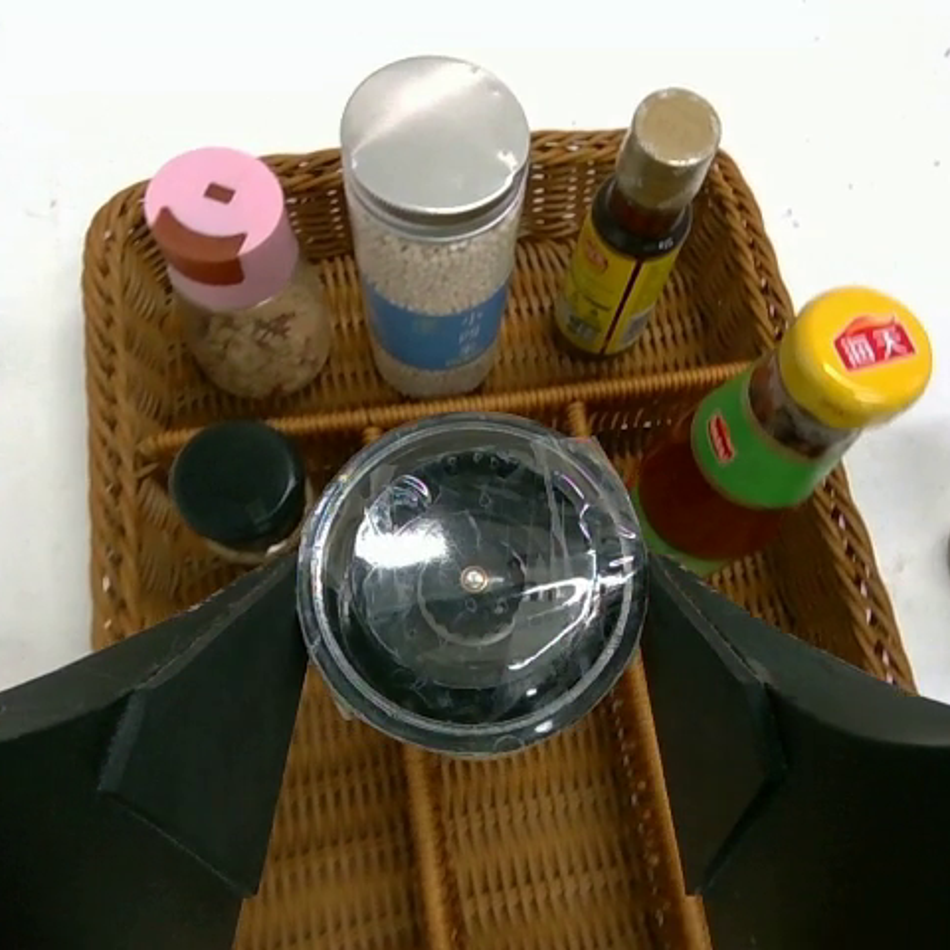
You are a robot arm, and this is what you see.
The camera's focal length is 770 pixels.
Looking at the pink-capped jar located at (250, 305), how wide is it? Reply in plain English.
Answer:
About 1.9 inches, judging by the image.
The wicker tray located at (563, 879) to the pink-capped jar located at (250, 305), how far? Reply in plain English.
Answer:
About 10.1 inches apart.
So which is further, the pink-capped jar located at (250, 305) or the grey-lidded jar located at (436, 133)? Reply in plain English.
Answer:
the pink-capped jar
